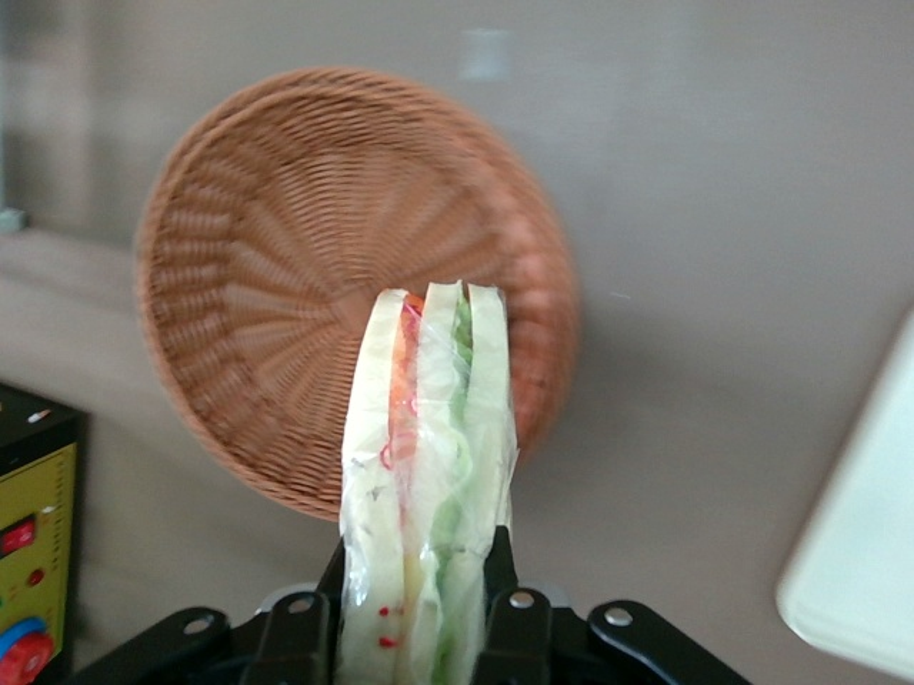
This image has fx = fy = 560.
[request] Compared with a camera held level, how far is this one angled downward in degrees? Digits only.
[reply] 73
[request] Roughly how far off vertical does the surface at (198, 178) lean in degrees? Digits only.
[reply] 30
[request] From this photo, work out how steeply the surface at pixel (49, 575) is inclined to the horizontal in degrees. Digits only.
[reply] 89
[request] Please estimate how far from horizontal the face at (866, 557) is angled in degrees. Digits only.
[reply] 1
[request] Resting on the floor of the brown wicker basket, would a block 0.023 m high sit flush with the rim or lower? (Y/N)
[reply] Y.
